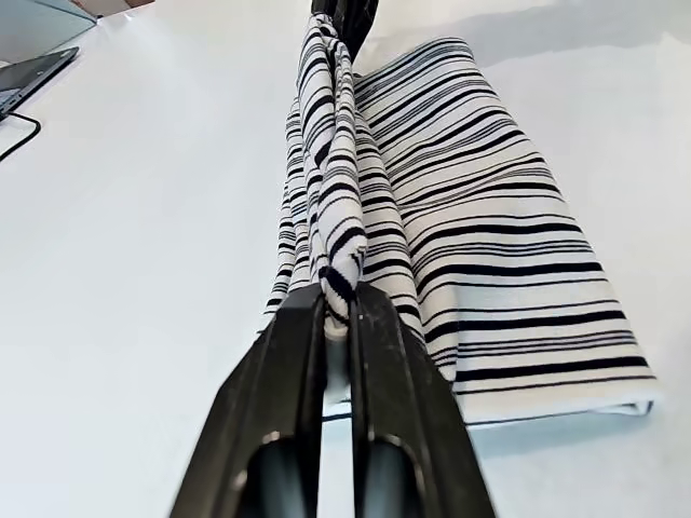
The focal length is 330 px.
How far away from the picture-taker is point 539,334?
115 mm

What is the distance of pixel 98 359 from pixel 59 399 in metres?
0.027

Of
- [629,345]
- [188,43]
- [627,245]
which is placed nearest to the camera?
[629,345]

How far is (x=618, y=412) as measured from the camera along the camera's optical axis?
113 millimetres

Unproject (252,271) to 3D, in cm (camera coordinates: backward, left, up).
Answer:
(-19.4, 5.7, 0.3)

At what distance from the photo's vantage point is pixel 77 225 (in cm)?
26.8

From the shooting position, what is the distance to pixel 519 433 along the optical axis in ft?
0.365

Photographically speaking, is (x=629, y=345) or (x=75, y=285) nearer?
(x=629, y=345)

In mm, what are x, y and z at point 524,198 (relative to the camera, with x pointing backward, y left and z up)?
(-148, -80, 36)

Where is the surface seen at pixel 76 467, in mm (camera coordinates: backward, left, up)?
(-152, 128, -90)

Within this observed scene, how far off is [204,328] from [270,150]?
0.153m

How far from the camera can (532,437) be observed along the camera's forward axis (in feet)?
0.367

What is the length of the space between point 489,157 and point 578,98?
89mm

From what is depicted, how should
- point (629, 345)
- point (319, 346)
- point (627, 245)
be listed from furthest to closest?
1. point (627, 245)
2. point (629, 345)
3. point (319, 346)

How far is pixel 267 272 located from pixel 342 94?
101mm

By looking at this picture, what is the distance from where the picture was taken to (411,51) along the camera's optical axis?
25.5 cm

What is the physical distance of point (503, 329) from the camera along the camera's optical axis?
0.118 m

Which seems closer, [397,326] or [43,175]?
[397,326]

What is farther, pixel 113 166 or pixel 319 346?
pixel 113 166

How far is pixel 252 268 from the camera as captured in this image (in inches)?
7.69

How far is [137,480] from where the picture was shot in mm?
142

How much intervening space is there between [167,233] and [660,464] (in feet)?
0.923

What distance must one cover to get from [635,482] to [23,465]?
26.4cm
